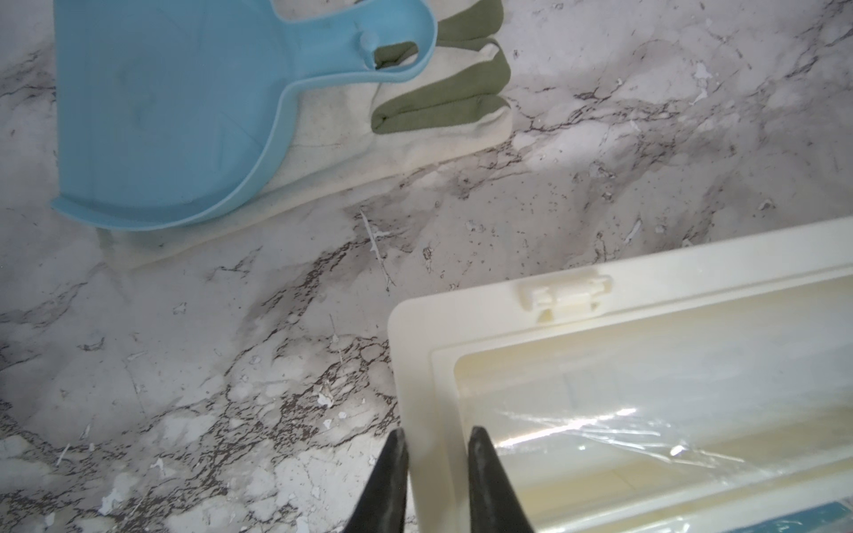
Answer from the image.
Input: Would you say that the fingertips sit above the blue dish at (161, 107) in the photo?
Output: Nope.
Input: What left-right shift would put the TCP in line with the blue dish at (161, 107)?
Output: Left by 14.7 cm.
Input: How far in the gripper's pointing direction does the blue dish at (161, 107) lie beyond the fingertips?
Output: 12.1 cm.
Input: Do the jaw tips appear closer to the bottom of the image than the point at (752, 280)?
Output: Yep.
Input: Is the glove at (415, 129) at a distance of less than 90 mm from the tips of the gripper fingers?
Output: Nope.
